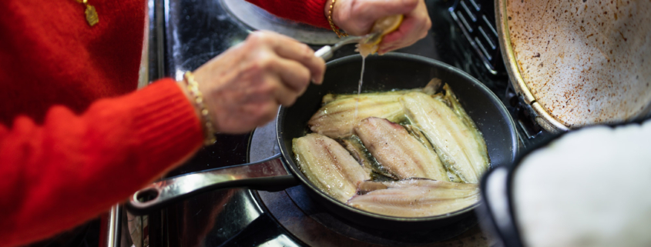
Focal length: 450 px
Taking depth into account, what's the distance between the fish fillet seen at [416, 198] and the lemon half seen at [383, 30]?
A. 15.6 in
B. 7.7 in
B

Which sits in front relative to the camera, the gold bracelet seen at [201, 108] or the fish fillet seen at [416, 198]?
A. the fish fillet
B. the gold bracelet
B

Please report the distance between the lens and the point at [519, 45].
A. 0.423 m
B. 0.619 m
B

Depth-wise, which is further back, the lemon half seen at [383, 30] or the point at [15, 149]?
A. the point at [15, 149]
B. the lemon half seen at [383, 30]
B

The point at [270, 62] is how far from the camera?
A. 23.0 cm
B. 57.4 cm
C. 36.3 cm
C

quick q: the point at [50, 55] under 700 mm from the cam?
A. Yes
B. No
A

